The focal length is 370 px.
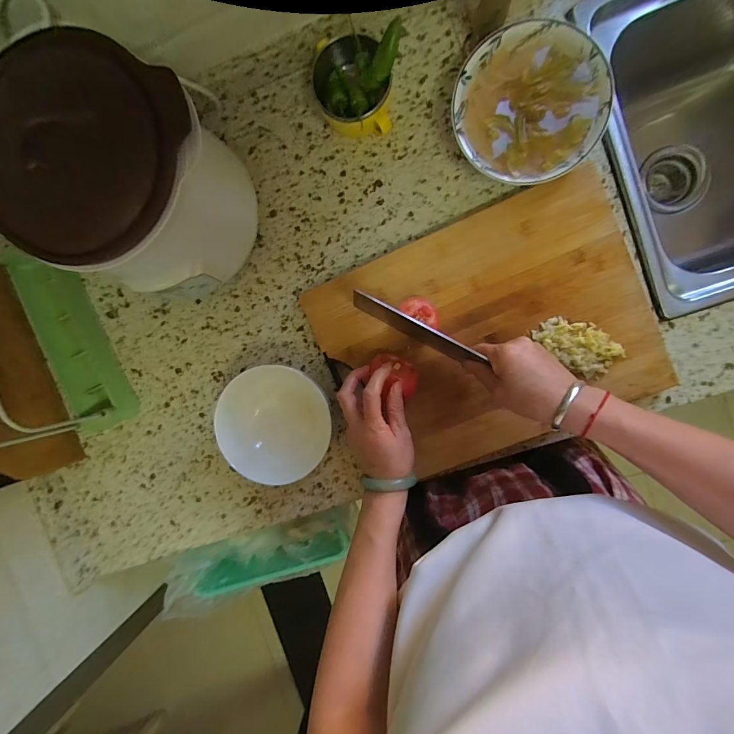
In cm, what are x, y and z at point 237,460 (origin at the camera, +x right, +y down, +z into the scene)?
(-16.9, 12.3, 47.9)

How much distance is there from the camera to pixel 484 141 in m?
0.439

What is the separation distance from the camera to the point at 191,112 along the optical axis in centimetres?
32.6

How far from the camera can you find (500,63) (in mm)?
431

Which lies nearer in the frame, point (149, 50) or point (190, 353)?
point (149, 50)

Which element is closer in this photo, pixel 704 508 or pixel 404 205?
pixel 704 508

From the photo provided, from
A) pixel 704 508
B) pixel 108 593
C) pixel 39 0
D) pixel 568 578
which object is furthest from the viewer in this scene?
pixel 108 593

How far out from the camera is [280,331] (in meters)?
0.526

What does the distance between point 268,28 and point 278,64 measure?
3.4 centimetres

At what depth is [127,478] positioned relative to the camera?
56.8cm

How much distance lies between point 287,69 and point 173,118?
24.6 cm

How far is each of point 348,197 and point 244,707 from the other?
7.528 ft

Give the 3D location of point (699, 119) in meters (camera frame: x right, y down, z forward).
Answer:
(0.604, -0.448, 0.671)

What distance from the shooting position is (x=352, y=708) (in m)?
0.308

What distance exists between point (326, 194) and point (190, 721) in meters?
2.284

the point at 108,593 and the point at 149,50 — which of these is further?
the point at 108,593

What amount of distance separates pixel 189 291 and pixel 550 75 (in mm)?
486

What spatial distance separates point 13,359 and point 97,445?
160 mm

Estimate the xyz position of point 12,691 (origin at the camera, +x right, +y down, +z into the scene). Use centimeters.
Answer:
(-43.3, 39.7, 44.4)

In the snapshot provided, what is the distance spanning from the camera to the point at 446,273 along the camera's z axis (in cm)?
46.6

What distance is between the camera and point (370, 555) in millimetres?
383

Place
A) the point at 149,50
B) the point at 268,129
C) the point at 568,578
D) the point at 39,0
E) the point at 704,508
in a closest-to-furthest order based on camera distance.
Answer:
the point at 568,578, the point at 704,508, the point at 39,0, the point at 149,50, the point at 268,129

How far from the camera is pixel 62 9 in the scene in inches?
14.00
